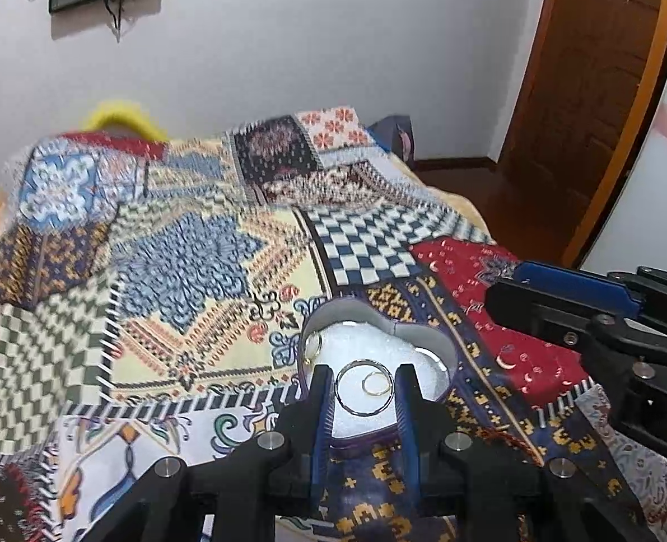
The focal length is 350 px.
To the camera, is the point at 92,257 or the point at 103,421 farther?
the point at 92,257

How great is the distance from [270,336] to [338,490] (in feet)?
0.380

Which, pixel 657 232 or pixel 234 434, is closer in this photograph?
pixel 234 434

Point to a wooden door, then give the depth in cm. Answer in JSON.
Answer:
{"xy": [589, 69], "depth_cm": 117.0}

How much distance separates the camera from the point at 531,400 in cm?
19.8

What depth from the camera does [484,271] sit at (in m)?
0.300

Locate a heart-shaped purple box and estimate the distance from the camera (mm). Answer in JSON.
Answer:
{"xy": [441, 357], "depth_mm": 205}

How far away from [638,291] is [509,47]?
6.897ft

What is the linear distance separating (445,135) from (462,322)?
5.929 feet

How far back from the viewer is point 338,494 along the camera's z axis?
0.164 metres

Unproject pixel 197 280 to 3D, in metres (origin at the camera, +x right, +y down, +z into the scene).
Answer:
(-0.107, 0.006, 0.258)

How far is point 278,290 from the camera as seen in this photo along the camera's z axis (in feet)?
0.861

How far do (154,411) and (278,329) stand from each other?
4.17 inches

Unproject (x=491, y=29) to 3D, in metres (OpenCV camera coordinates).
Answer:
(0.808, -1.326, 1.377)

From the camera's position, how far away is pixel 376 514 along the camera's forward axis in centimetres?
15.3

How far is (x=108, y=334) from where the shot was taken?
20.8 cm

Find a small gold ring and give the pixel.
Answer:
[377,383]

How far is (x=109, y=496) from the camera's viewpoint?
122mm

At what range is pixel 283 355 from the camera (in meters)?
0.232

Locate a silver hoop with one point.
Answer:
(344,405)

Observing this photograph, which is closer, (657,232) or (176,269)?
(176,269)
